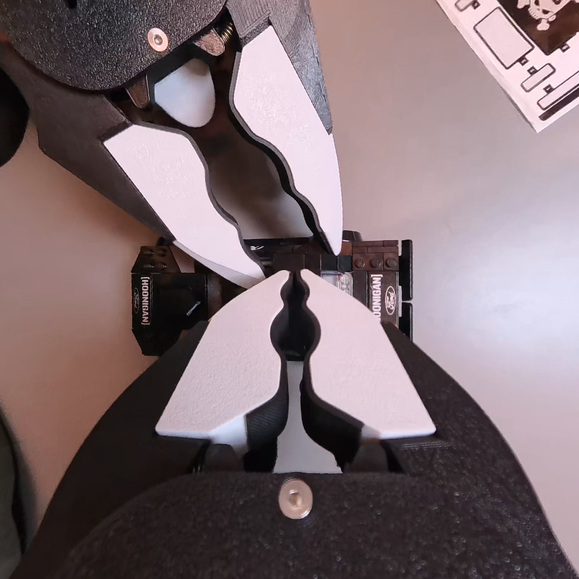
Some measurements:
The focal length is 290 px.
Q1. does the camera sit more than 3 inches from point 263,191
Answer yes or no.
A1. yes

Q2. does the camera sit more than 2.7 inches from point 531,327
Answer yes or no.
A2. yes

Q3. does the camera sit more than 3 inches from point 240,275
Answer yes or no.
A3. yes

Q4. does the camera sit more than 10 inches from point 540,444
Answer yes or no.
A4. no

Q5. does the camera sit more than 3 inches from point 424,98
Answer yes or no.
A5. yes

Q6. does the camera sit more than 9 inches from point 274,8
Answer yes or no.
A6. no

